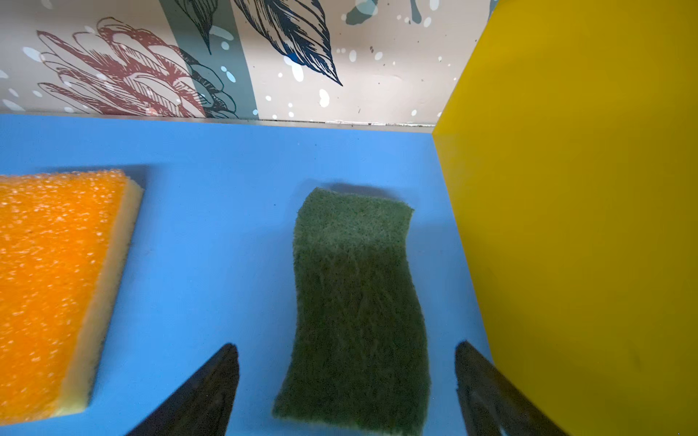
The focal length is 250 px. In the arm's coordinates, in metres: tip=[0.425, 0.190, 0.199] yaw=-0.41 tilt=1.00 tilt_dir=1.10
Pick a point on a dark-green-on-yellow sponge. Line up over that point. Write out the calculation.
Dark-green-on-yellow sponge: at (357, 376)
Spot straight below the gripper: (343, 357)
Gap right in the picture ≈ 0.007 m
Gap up in the picture ≈ -0.006 m
Picture right, in the arm's axes = (cos(yaw), sin(yaw)) = (cos(-0.41), sin(-0.41)) = (0.917, -0.399)
Picture up, in the arm's axes = (-sin(yaw), cos(yaw)) = (0.399, 0.917)
Move = gap right · picture right + gap up · picture up = 0.007 · (0.917, -0.399) + (-0.006) · (0.399, 0.917) = (0.004, -0.008) m
Goal = tip + move = (0.425, 0.190) + (0.004, -0.008) = (0.429, 0.182) m
Distance to move = √(0.004² + (-0.008)²) = 0.009 m
Lined up to begin with (within 0.02 m)? 0.009 < 0.02, so yes
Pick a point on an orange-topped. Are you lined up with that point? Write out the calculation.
Orange-topped: at (61, 220)
Spot straight below the gripper: (343, 357)
Gap right in the picture ≈ -0.151 m
Gap up in the picture ≈ 0.057 m
Picture right, in the arm's axes = (cos(yaw), sin(yaw)) = (cos(-0.41), sin(-0.41)) = (0.917, -0.399)
Picture up, in the arm's axes = (-sin(yaw), cos(yaw)) = (0.399, 0.917)
Move = gap right · picture right + gap up · picture up = -0.151 · (0.917, -0.399) + 0.057 · (0.399, 0.917) = (-0.116, 0.113) m
Goal = tip + move = (0.425, 0.190) + (-0.116, 0.113) = (0.309, 0.303) m
Distance to move = √((-0.116)² + 0.113²) = 0.162 m
Lined up (within 0.02 m)? 0.162 ≥ 0.02, so no
